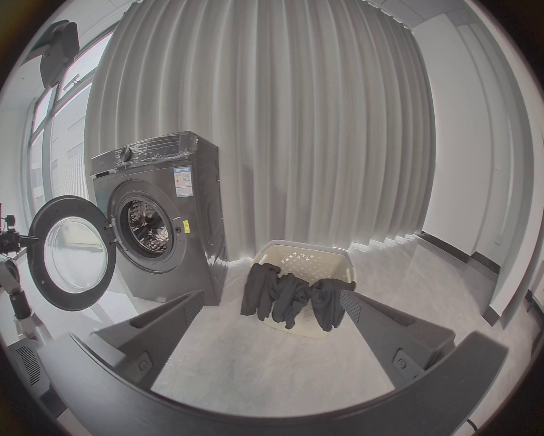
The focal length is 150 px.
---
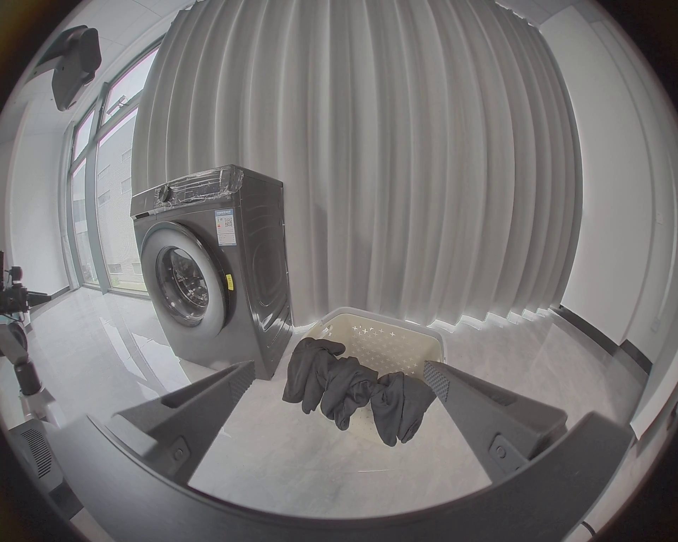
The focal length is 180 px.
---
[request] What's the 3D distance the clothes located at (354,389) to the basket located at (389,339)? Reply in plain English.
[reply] The distance of the clothes located at (354,389) from the basket located at (389,339) is about 27.8 cm.
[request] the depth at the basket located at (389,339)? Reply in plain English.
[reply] The distance from the camera to the basket located at (389,339) is 60.7 cm.
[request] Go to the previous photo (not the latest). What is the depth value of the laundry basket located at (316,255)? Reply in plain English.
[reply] The laundry basket located at (316,255) appears at a camera distance of 66.9 cm.
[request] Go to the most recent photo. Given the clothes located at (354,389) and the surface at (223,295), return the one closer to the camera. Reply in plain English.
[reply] When the clothes located at (354,389) and the surface at (223,295) are compared by distance to the camera, the closer is the clothes located at (354,389).
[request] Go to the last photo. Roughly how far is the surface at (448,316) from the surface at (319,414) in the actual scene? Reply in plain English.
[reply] The surface at (448,316) and the surface at (319,414) sit about 95.4 cm from each other.
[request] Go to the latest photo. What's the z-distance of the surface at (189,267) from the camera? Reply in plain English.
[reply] In camera coordinates, the surface at (189,267) has a depth of 67.3 cm.
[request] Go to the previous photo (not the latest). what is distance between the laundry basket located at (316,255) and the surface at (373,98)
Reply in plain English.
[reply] As the crow flies, the laundry basket located at (316,255) to the surface at (373,98) is 133.2 cm.
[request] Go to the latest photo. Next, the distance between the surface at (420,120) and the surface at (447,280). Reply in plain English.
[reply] The straight-line distance between the surface at (420,120) and the surface at (447,280) is 89.5 cm.
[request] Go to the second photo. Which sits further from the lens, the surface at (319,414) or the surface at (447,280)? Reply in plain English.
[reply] Comparing the surface at (447,280) with the surface at (319,414), the object at greater depth is the surface at (447,280).
